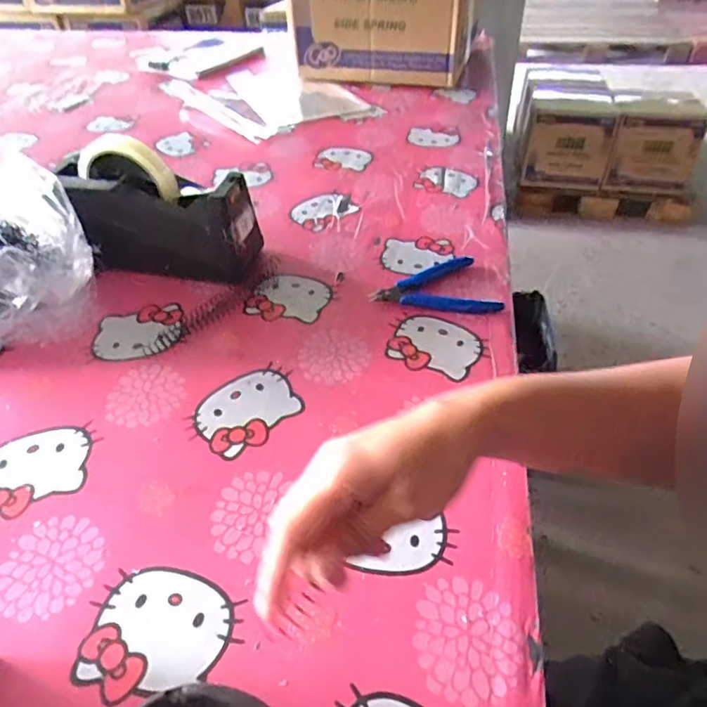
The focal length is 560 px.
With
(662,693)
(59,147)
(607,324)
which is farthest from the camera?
(607,324)

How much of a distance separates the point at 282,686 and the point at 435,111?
85.1 centimetres

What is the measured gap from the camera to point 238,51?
1.235 metres

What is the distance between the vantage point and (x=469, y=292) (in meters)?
0.557

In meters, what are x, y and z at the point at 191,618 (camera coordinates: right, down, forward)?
(-0.095, 0.155, 0.328)

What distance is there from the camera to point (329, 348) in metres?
0.498

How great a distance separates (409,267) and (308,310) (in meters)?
0.126

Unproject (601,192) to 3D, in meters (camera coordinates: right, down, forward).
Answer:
(0.992, -0.644, 2.230)

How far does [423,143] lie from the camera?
0.822 meters

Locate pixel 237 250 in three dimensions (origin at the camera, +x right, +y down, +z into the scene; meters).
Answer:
(-0.113, -0.100, 0.544)

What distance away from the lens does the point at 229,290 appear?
552 millimetres

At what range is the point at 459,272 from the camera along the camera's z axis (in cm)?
57.8

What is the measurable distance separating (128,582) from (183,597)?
3.7 centimetres

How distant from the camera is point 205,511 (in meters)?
0.380

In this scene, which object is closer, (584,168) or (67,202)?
(67,202)

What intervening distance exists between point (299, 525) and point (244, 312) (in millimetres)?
312

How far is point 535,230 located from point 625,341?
2.386 feet

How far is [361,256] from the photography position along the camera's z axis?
1.981ft

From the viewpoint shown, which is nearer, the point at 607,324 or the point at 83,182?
the point at 83,182

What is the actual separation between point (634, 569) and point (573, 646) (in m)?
0.203

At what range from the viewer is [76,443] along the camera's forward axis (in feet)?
1.370

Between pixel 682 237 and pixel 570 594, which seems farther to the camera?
pixel 682 237

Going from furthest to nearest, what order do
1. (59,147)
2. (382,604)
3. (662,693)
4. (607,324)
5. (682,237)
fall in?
(682,237), (607,324), (59,147), (662,693), (382,604)
